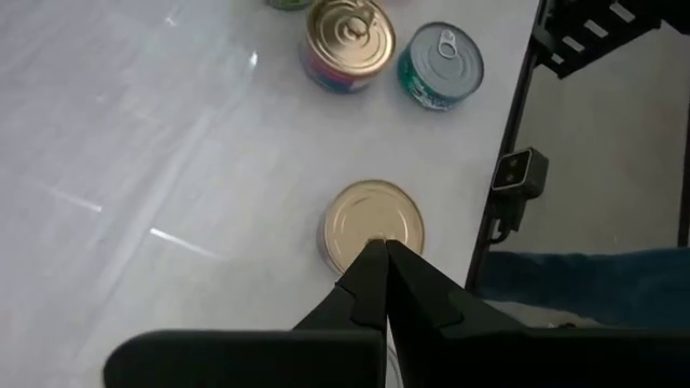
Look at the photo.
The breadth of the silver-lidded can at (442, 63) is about 8 centimeters.
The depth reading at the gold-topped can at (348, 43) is 32 centimeters.
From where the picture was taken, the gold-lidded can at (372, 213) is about 29 centimeters away.
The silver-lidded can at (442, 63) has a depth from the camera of 36 centimeters.
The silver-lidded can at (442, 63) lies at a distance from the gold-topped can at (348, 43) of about 11 centimeters.
